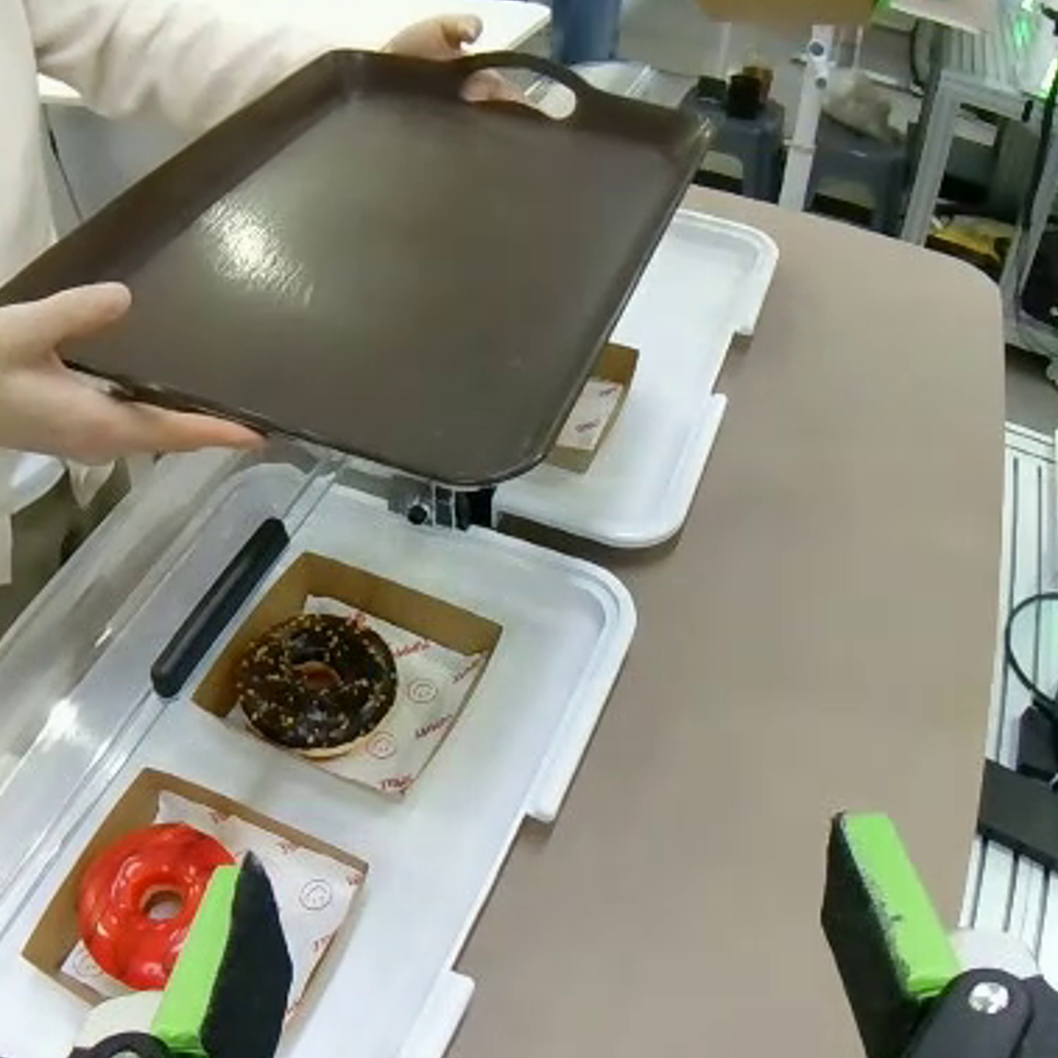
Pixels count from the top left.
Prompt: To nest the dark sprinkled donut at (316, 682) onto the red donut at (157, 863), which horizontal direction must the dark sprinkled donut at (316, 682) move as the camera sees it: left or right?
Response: left

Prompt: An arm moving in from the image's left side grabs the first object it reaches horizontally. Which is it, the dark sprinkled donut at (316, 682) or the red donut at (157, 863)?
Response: the red donut

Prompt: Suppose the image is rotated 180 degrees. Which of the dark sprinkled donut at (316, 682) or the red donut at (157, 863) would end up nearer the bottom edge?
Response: the dark sprinkled donut

